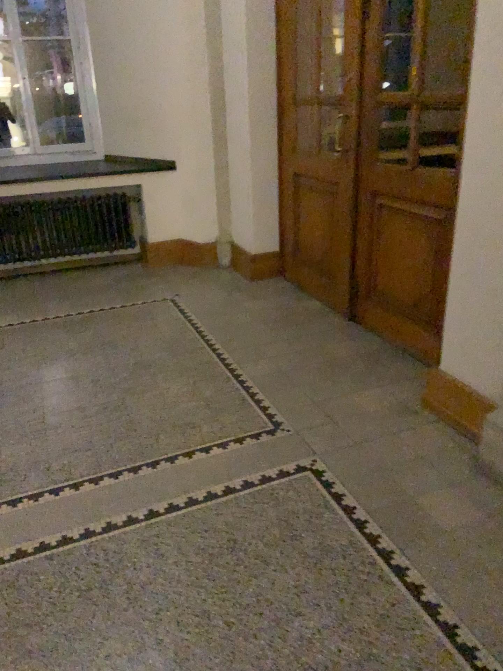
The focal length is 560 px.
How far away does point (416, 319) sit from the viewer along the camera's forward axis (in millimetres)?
3197

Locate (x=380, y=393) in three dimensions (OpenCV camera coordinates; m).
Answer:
(0.68, 0.34, 2.92)

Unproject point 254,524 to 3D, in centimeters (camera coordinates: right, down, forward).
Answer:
(1, 73, 208)

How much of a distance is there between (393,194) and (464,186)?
96 cm

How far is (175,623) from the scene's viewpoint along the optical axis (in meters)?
1.70

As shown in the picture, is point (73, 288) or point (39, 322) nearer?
point (39, 322)

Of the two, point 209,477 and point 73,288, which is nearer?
point 209,477

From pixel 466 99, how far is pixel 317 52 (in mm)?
2440

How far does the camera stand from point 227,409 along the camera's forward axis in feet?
9.35

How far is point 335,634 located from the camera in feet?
5.36

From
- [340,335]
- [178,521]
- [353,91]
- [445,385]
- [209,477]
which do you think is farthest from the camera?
[340,335]

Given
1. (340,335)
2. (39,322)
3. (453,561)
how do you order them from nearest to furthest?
1. (453,561)
2. (340,335)
3. (39,322)

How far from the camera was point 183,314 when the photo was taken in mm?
4066

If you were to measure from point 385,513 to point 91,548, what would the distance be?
1080mm

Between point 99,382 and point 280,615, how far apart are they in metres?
1.81

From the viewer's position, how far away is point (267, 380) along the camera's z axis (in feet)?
10.2

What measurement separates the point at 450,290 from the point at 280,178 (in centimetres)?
239

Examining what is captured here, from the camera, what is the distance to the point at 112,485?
7.59 ft

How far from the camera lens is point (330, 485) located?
226 centimetres

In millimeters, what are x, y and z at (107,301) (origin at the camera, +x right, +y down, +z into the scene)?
(-1137, -212, 4438)

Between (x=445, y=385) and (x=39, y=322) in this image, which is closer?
(x=445, y=385)

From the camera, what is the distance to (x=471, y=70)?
217 cm

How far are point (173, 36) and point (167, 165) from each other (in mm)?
1023
